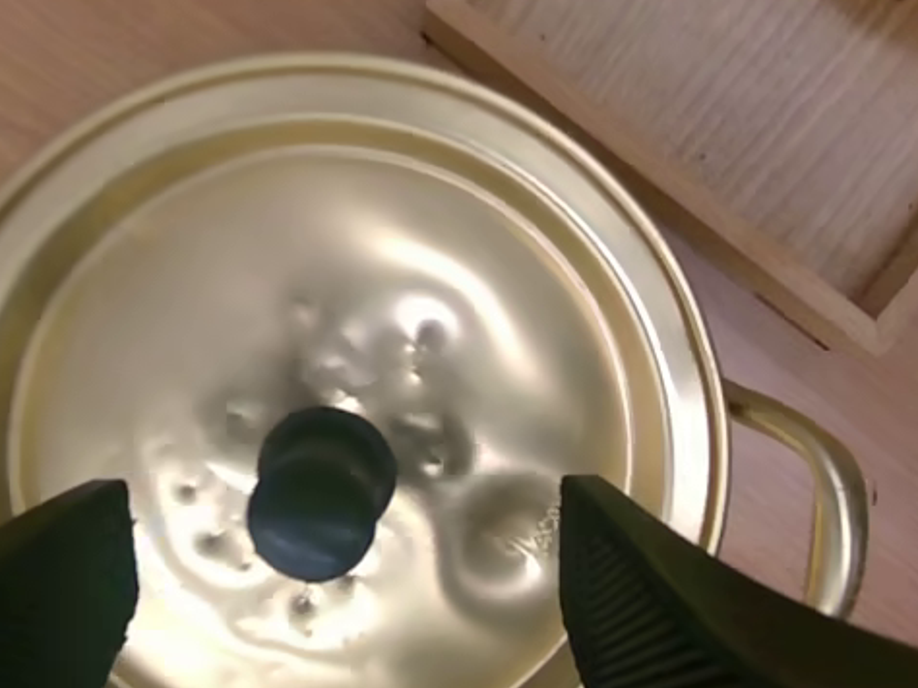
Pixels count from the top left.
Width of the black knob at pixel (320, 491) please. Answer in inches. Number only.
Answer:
0.9
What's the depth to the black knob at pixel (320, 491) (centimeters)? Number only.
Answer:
13.0
